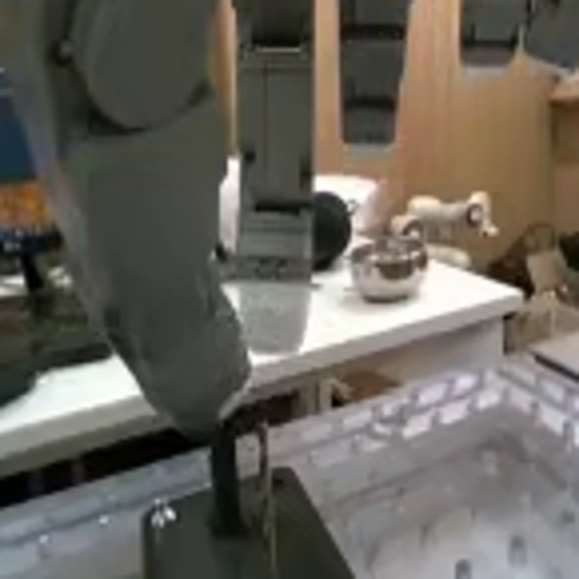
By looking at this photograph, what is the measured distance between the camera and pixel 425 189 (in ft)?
9.31

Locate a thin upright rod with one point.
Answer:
(269,525)

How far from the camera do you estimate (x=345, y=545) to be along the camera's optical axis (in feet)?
0.74

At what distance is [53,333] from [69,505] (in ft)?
1.69

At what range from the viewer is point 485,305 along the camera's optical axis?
2.298 ft

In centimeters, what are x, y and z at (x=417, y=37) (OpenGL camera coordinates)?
(65.5, 97.4, -271.7)

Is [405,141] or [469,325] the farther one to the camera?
[405,141]

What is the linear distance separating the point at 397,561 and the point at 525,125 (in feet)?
10.53

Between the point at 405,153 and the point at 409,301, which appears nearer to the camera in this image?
the point at 409,301

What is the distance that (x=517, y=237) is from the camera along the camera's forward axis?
10.148ft

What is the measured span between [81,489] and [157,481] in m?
0.04

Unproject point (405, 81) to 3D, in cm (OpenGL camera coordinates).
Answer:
(59.2, 80.0, -272.1)

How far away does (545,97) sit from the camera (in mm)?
3048

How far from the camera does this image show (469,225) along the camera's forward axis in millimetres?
2710

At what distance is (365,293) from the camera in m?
0.76

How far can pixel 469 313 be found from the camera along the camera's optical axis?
2.271ft

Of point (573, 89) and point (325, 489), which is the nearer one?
point (325, 489)

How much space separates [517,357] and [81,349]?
20.81 inches
